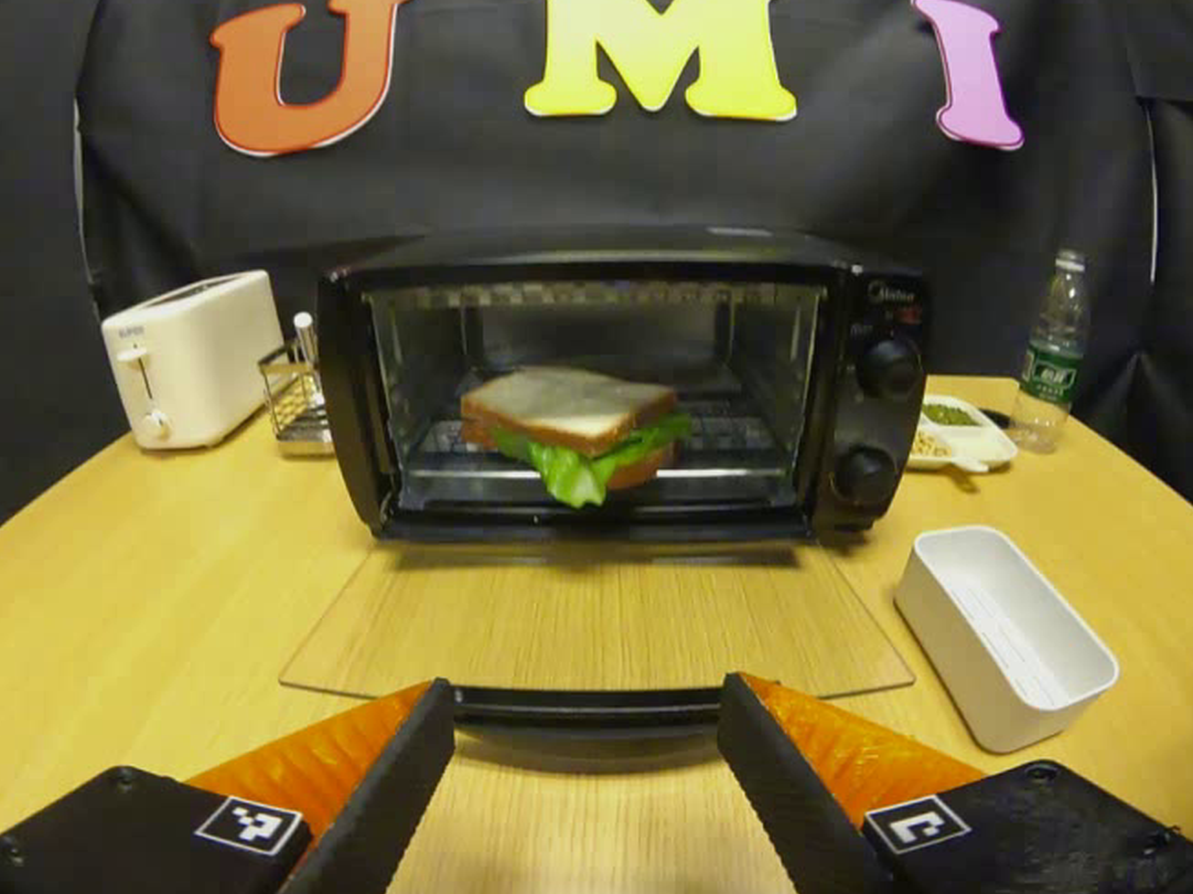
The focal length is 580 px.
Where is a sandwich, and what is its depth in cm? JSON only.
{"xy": [588, 425], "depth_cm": 32.4}
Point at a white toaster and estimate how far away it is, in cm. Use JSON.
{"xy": [189, 342], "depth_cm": 43.1}
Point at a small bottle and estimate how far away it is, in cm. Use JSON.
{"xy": [1060, 329], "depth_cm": 38.6}
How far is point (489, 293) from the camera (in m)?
0.277
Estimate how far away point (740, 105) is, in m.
0.567
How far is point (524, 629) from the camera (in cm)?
28.2
